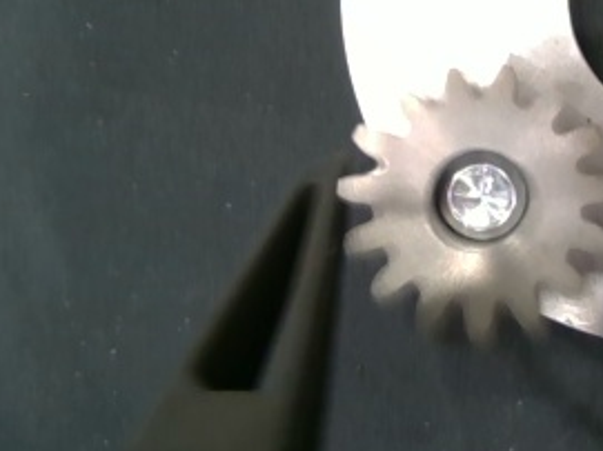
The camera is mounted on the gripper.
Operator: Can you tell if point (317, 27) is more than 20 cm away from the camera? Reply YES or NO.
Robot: NO
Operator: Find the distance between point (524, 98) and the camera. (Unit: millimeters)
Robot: The depth is 107 mm.
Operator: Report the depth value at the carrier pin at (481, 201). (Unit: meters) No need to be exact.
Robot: Close to 0.11 m.
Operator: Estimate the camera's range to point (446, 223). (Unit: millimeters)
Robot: I'd say 108 mm.
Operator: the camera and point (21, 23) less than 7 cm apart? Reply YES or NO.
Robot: NO
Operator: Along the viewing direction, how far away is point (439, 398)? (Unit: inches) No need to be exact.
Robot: That's 6 in.
